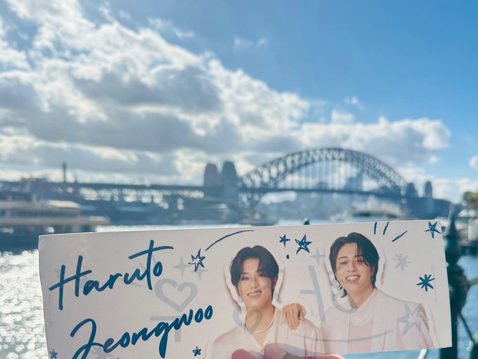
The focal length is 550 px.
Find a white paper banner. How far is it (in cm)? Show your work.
Location: (238, 296)
Edges: (45, 310), (445, 278)
Size in pixels = sqrt((445 - 45)^2 + (310 - 278)^2) = 401 px
Real size: about 30.3 cm
Depth = focal length * real size / size in pixels = 550 * 30.3 / 401 = 41.6 cm
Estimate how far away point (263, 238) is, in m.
0.42
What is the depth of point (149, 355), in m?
0.40
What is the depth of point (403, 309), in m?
0.44
